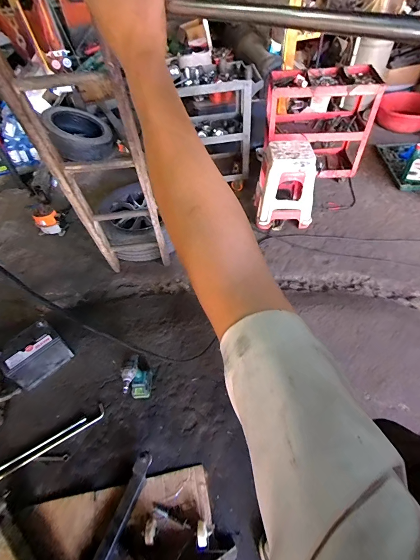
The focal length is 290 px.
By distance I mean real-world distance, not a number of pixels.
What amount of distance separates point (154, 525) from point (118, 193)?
6.949ft

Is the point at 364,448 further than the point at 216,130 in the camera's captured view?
No

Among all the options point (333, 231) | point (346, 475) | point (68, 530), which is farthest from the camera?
point (333, 231)

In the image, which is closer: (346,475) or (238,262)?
(346,475)

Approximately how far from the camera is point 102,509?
1.147 metres

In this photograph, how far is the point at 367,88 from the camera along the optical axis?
2.046 m

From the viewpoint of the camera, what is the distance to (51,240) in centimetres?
245.3

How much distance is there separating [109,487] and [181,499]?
350 millimetres

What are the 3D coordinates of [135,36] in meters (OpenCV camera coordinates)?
(-0.068, -0.222, 0.264)

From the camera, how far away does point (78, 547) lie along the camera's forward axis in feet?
3.293

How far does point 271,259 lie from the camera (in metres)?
2.170

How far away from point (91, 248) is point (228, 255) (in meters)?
2.505

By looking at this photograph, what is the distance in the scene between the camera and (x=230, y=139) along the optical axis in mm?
2302

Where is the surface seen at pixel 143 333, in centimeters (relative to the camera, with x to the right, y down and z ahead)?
(-39.9, 32.5, 174.7)

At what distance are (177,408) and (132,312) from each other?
64.9 cm

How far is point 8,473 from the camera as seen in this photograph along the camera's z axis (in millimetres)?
1294

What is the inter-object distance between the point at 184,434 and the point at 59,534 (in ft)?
1.812

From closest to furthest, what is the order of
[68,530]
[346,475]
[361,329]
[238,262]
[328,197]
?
[346,475], [238,262], [68,530], [361,329], [328,197]

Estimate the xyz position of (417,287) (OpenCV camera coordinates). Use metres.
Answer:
(1.367, 0.046, 1.905)

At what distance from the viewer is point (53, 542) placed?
36.31 inches

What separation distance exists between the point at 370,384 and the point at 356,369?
0.283 feet

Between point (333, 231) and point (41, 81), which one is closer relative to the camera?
point (41, 81)

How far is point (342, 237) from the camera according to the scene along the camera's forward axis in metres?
2.266
